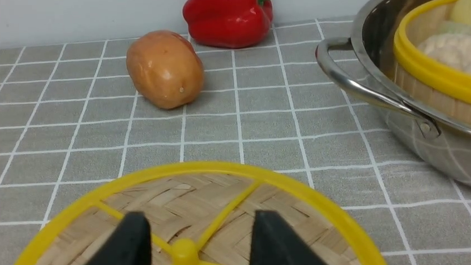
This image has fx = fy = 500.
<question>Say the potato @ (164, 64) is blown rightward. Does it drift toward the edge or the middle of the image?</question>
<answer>The middle</answer>
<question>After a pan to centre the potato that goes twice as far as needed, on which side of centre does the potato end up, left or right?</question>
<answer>Right</answer>
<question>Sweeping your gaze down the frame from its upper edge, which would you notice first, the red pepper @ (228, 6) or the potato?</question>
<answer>The red pepper</answer>
